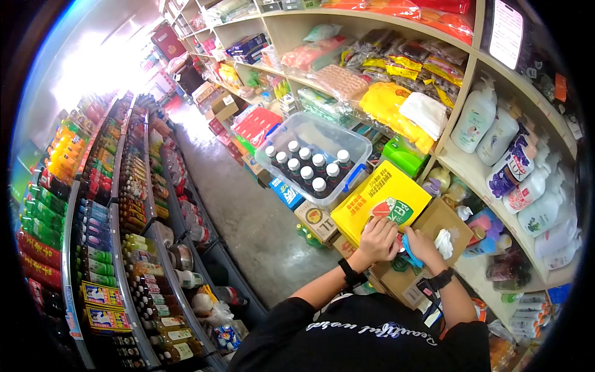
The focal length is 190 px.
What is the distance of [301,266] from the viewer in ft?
4.756

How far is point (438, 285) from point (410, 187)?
30.9 cm

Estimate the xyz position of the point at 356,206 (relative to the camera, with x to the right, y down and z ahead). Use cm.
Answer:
(16.9, 6.4, 55.2)

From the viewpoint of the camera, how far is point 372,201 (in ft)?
1.784

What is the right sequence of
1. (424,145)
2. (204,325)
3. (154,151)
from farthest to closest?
1. (154,151)
2. (204,325)
3. (424,145)

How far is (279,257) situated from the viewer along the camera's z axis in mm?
1546

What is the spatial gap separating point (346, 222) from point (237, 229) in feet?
4.692

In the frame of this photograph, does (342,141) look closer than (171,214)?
Yes

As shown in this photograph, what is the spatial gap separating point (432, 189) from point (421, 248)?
1.012ft

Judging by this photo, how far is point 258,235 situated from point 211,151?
1373mm

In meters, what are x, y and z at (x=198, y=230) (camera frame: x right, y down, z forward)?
(-0.844, 0.373, 1.400)

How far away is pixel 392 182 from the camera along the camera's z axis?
54.5 centimetres

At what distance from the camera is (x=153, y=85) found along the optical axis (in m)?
3.017

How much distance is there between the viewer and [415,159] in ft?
1.908

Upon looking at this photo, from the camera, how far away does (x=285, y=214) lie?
5.629 ft

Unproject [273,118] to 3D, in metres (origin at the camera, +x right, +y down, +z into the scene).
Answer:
(-0.157, -0.397, 1.068)

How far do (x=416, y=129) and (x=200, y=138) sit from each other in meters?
2.686

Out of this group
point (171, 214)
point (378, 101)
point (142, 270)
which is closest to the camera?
point (378, 101)

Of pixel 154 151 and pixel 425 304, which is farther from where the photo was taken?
pixel 154 151

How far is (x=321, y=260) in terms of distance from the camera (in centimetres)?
143.8

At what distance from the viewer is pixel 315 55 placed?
0.683m

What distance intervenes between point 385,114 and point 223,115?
4.768ft
